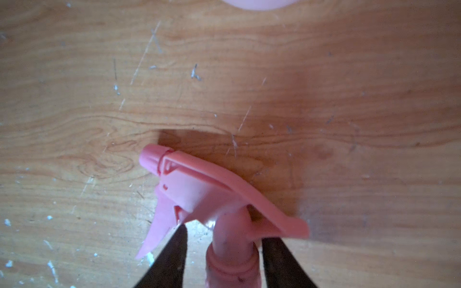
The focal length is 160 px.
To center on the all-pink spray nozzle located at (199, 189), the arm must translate left.
